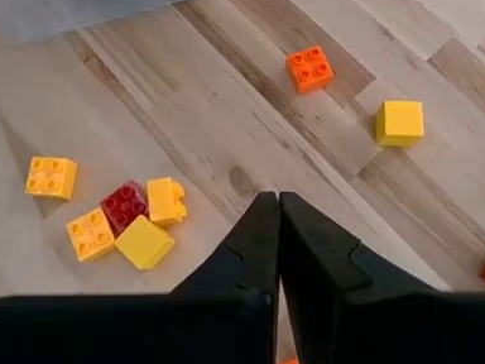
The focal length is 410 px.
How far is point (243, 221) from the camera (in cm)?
8.4
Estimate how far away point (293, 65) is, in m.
0.359
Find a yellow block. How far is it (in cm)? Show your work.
Pixel: (147, 243)
Opposite edges: (128, 226), (160, 258)
Span in pixels = sqrt((160 - 128)^2 + (258 - 226)^2) = 45 px
Physical span ≈ 3.4 cm
Distance from the camera = focal length * physical span / span in pixels = 410 * 3.4 / 45 = 31.0 cm
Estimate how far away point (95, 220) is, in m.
0.325
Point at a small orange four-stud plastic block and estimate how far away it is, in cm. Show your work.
Pixel: (308, 66)
Opposite edges: (303, 51), (317, 89)
Span in pixels = sqrt((317 - 303)^2 + (89 - 51)^2) = 40 px
Physical span ≈ 3.6 cm
Distance from the camera = focal length * physical span / span in pixels = 410 * 3.6 / 40 = 36.9 cm
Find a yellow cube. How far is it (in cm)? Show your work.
Pixel: (399, 118)
Opposite edges: (399, 101), (399, 145)
Span in pixels = 145 - 101 = 44 px
Physical span ≈ 3.6 cm
Distance from the camera = focal length * physical span / span in pixels = 410 * 3.6 / 44 = 33.5 cm
